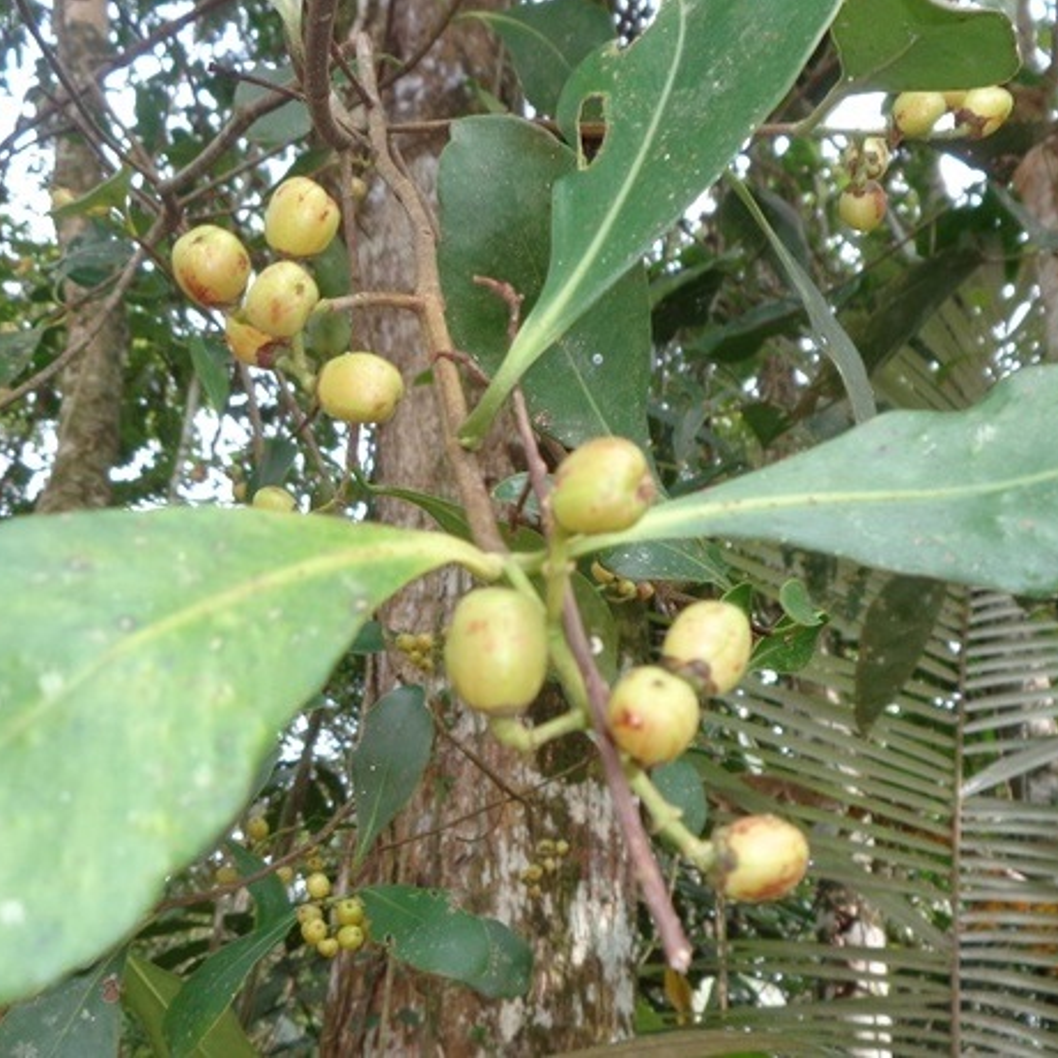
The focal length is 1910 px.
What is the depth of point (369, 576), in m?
0.211
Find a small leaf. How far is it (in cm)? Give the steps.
Pixel: (918, 40)
Opposite edges: (831, 31), (1017, 54)
Size in the image = sqrt((1017 - 831)^2 + (54 - 31)^2) = 187 px
Real size: about 3.0 cm
Distance from the camera = focal length * real size / size in the image = 1910 * 3.0 / 187 = 30.6 cm
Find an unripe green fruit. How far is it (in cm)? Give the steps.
Pixel: (497, 649)
Opposite edges: (495, 587), (497, 714)
Size in the image = sqrt((497 - 495)^2 + (714 - 587)^2) = 127 px
Real size: about 1.4 cm
Distance from the camera = focal length * real size / size in the image = 1910 * 1.4 / 127 = 21.1 cm
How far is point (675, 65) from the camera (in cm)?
27.6
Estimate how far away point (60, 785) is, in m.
0.181
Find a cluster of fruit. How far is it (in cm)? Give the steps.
Pixel: (647, 691)
Opposite edges: (550, 493), (780, 893)
Size in the image = sqrt((780 - 550)^2 + (893 - 493)^2) = 461 px
Real size: about 5.0 cm
Distance from the camera = focal length * real size / size in the image = 1910 * 5.0 / 461 = 20.7 cm
